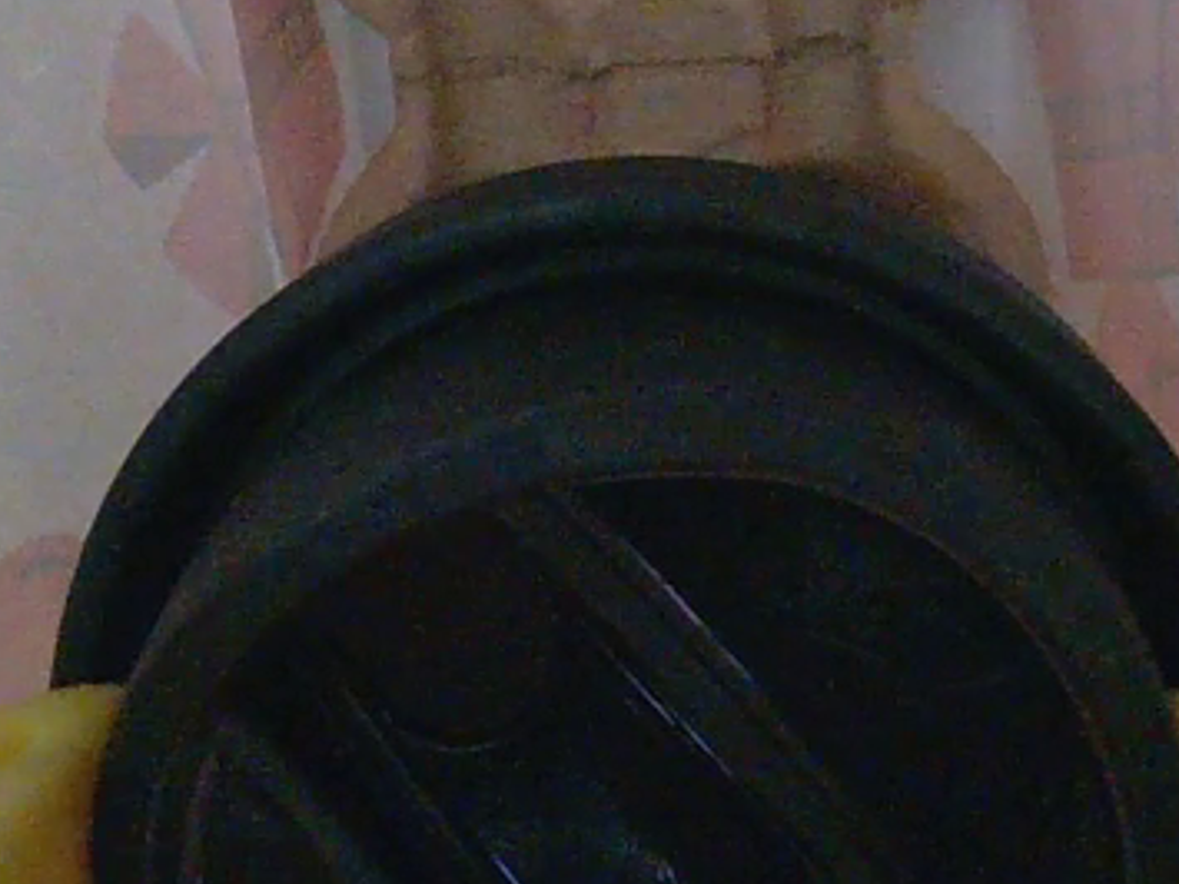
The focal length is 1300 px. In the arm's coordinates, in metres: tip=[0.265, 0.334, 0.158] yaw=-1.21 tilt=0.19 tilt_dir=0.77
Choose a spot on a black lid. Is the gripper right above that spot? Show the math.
Black lid: at (569, 613)
Where the gripper would land: (656, 756)
Offset right in the image ≈ -0.005 m
Offset up in the image ≈ 0.016 m
Image right, in the arm's axes = (cos(yaw), sin(yaw)) = (cos(-1.21), sin(-1.21)) = (0.353, -0.936)
Image up, in the arm's axes = (-sin(yaw), cos(yaw)) = (0.936, 0.353)
Move = offset right × image right + offset up × image up = -0.005 × (0.353, -0.936) + 0.016 × (0.936, 0.353) = (0.013, 0.010) m
New position = tip + move = (0.265, 0.334) + (0.013, 0.010) = (0.278, 0.344) m
Distance to move = √(0.013² + 0.010²) = 0.016 m
Lined up (within 0.02 m)? 0.016 < 0.02, so yes
